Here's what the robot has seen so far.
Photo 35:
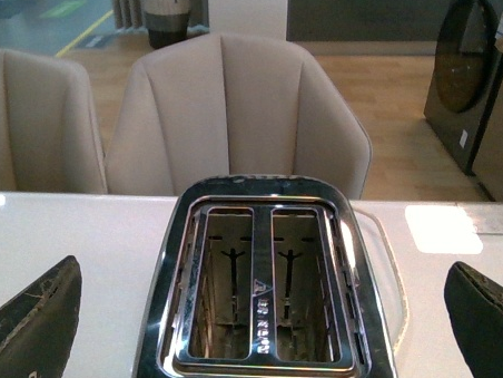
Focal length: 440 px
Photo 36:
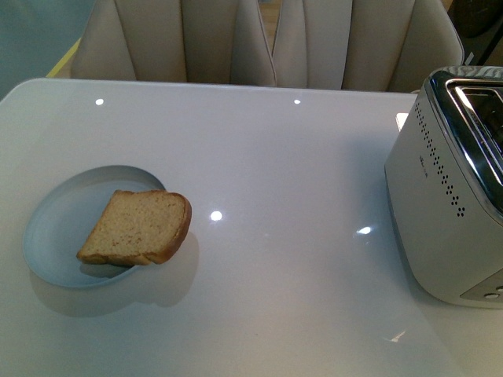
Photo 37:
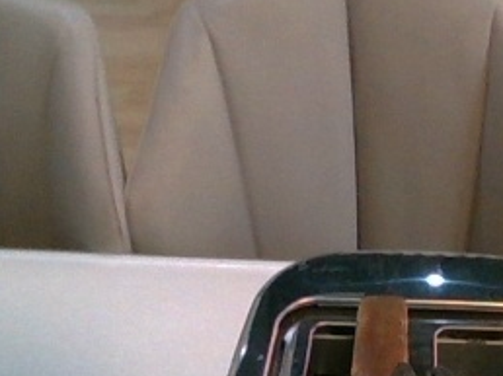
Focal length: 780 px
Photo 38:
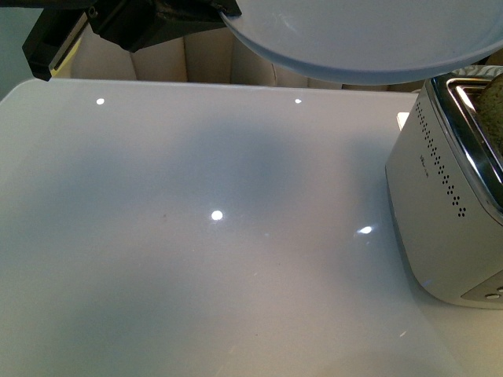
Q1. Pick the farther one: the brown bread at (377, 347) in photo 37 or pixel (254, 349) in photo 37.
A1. Pixel (254, 349) in photo 37 sits farther back.

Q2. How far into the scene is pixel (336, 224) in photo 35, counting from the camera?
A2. 358mm, roughly.

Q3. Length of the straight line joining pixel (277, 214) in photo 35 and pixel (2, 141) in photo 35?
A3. Straight line: 707mm.

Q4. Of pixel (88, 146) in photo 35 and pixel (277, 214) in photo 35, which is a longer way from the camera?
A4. Pixel (88, 146) in photo 35, I'd say.

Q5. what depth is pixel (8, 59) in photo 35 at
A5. 815mm or so.

